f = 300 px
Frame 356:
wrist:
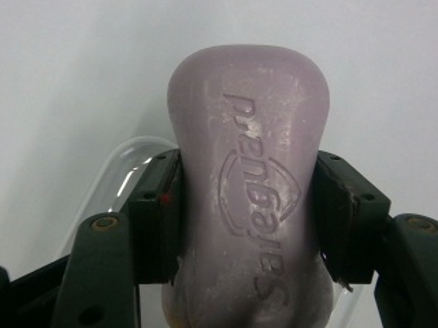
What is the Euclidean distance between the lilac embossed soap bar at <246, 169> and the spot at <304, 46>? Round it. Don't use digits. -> eleven centimetres
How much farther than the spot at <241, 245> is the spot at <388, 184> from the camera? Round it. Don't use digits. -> eight centimetres
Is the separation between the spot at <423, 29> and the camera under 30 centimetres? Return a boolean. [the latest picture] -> true
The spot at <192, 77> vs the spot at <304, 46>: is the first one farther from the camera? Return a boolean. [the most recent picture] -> false
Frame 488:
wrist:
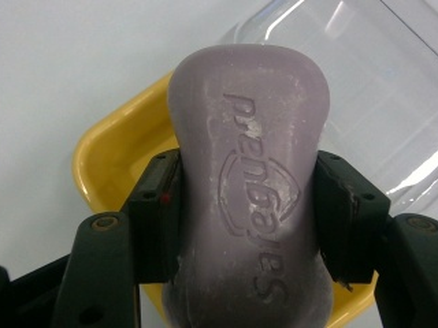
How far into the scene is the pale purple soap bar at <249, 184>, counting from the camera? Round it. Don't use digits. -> eight centimetres
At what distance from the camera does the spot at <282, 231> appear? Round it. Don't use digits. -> eight centimetres
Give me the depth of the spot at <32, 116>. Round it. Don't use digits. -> seventeen centimetres
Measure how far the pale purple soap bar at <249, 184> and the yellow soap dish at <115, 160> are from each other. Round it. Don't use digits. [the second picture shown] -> nine centimetres
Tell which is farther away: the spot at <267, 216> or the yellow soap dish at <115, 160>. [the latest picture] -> the yellow soap dish at <115, 160>
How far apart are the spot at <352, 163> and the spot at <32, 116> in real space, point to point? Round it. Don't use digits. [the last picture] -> eighteen centimetres
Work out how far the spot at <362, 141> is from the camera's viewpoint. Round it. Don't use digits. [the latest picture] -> sixteen centimetres
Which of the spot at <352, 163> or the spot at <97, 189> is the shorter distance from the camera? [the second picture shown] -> the spot at <97, 189>
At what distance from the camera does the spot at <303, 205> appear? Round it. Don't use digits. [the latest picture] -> eight centimetres
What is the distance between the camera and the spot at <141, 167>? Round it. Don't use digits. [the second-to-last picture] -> sixteen centimetres
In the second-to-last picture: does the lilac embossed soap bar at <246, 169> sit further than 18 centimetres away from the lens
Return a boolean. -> false
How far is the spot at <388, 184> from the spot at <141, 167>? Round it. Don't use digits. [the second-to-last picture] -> thirteen centimetres
